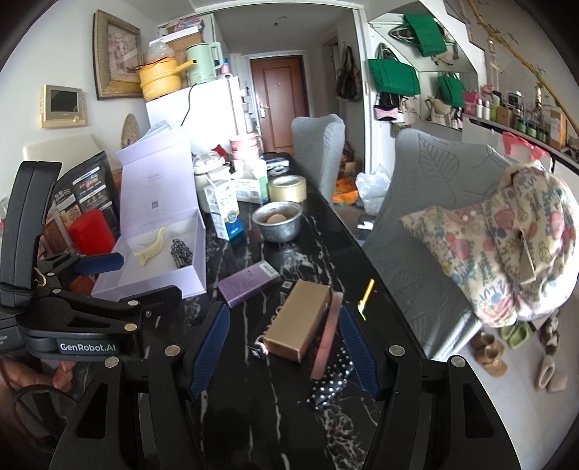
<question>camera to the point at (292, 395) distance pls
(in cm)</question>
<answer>20.5 cm.</answer>
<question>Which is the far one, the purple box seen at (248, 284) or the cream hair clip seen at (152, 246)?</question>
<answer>The cream hair clip.</answer>
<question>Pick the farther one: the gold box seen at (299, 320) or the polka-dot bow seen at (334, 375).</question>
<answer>The gold box.</answer>
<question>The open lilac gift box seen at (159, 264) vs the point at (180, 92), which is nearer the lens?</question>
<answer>The open lilac gift box seen at (159, 264).</answer>
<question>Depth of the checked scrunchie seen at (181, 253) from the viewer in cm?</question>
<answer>41.4 cm.</answer>
